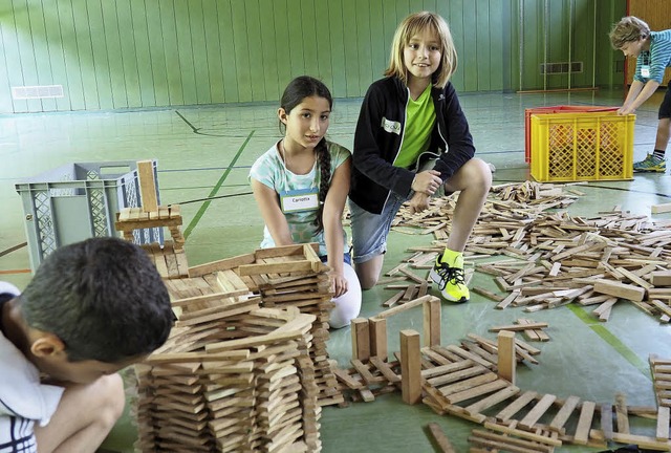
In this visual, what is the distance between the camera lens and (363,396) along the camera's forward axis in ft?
8.43

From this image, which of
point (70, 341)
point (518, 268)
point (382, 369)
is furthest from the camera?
point (518, 268)

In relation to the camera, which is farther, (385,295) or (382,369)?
(385,295)

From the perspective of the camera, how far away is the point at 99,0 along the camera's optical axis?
17500 millimetres

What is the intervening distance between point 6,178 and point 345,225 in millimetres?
4891

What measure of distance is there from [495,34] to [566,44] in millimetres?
1884

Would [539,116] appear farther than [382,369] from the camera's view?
Yes

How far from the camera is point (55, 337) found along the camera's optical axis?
145 cm

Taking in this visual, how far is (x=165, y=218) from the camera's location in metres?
2.80

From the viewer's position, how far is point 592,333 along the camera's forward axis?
309cm

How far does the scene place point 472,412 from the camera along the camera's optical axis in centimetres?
237

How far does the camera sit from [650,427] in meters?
2.28

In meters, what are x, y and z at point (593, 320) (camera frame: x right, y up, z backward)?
(1.26, -0.46, -3.26)

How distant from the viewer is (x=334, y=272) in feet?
10.3

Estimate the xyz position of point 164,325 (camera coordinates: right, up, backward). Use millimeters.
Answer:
(-384, -222, -1503)

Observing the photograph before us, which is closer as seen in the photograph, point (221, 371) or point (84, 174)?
point (221, 371)

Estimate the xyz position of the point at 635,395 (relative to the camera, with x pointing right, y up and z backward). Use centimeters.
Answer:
(112, -63, -250)

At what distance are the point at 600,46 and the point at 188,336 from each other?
18002 millimetres

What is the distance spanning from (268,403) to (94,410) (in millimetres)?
474

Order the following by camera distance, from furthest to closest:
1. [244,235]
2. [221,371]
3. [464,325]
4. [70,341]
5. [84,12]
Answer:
[84,12] → [244,235] → [464,325] → [221,371] → [70,341]

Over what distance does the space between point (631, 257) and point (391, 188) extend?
162 centimetres

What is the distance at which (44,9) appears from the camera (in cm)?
1745

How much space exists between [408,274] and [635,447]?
202cm
